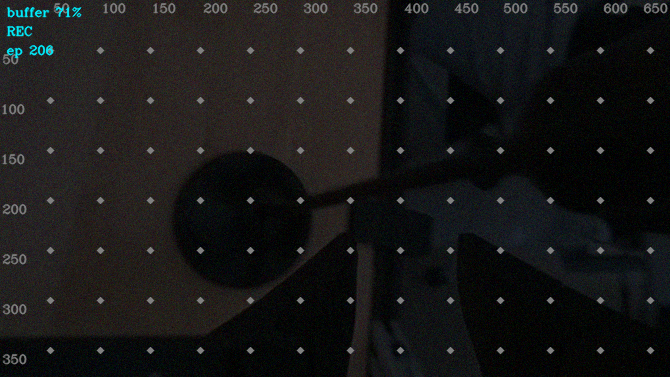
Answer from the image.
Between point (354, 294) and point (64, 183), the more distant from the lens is point (64, 183).
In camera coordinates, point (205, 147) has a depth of two hundred twenty-one millimetres.
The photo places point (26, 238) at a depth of one hundred eighty-two millimetres.
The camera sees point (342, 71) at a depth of two hundred sixty-seven millimetres.
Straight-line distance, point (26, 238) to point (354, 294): one hundred fifty-four millimetres.
